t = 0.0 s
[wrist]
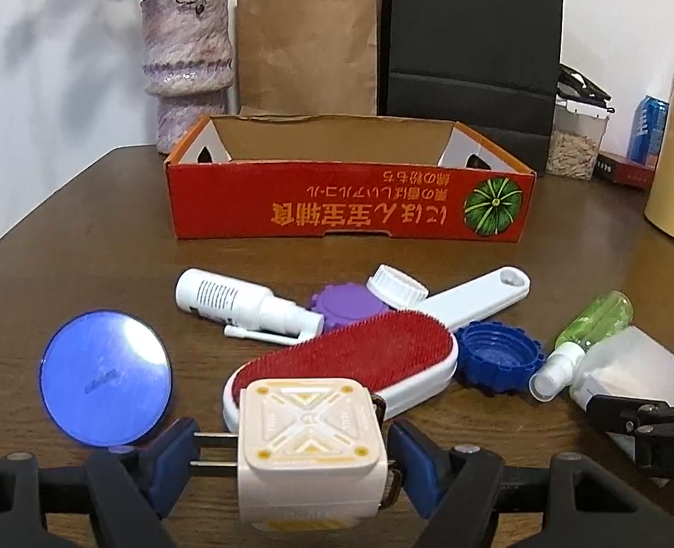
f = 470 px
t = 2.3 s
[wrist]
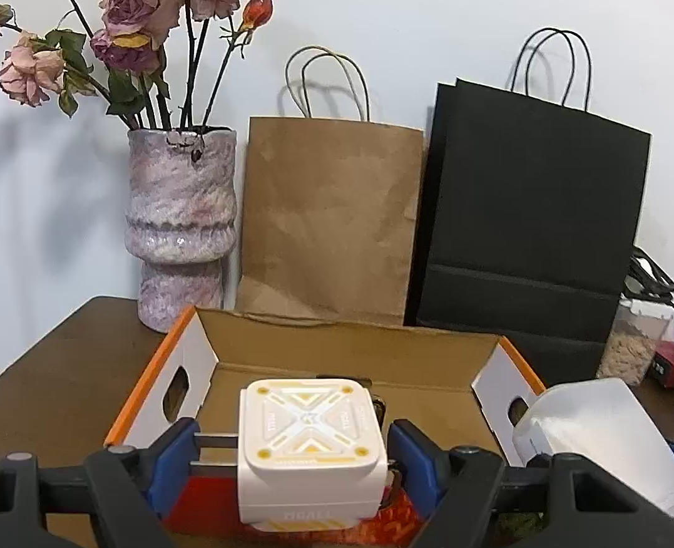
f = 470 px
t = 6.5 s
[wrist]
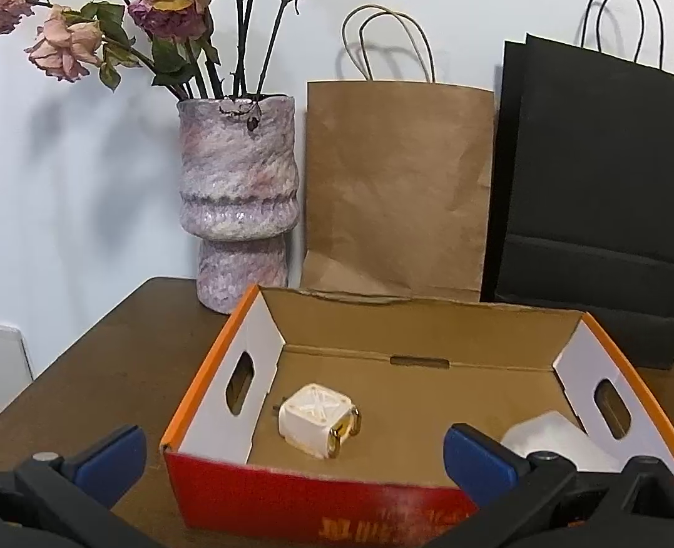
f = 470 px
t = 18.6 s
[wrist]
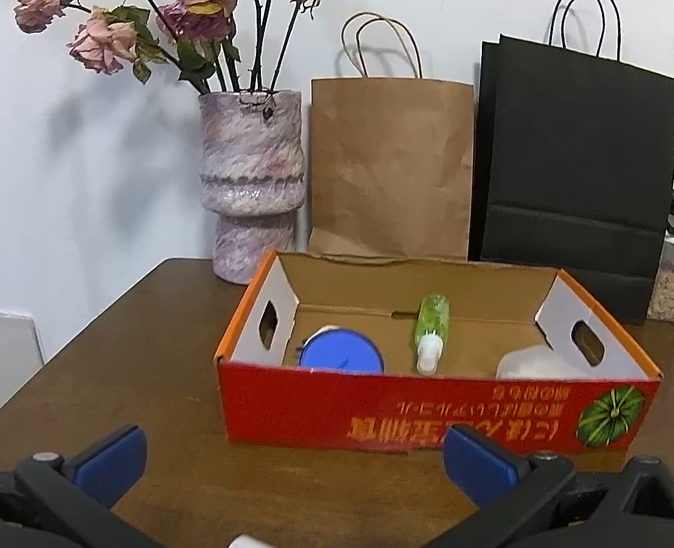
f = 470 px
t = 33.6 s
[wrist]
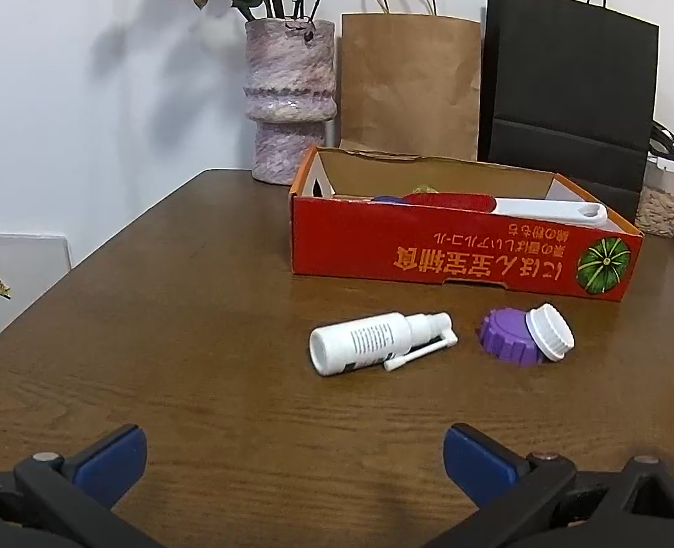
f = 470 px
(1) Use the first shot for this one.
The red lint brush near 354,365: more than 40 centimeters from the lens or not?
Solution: Nope
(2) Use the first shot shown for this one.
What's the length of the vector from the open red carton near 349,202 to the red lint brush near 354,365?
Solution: 20.1 centimeters
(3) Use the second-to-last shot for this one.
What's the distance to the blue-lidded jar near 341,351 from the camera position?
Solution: 36.4 centimeters
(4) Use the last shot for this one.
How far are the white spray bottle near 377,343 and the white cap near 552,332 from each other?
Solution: 12.3 centimeters
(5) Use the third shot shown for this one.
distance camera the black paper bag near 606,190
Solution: 40.8 centimeters
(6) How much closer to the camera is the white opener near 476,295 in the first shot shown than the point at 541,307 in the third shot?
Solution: 12.0 centimeters
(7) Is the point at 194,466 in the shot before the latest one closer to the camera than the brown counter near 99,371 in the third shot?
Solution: Yep
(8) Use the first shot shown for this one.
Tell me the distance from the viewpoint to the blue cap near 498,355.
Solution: 25.6 centimeters
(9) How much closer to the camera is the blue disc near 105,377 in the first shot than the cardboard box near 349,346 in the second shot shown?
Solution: 27.7 centimeters
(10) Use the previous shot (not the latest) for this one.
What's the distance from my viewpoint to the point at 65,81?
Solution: 61.5 centimeters
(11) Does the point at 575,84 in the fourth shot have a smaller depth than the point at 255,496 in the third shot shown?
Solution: Nope
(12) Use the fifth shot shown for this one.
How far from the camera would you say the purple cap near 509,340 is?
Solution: 29.9 centimeters
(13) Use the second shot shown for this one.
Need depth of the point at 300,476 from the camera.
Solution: 11.3 centimeters
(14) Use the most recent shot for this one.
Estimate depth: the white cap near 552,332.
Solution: 29.1 centimeters
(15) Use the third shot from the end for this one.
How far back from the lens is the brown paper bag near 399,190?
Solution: 48.5 centimeters
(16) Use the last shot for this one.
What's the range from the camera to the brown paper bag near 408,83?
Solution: 62.3 centimeters
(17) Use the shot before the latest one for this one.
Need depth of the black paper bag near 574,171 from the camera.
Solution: 48.9 centimeters
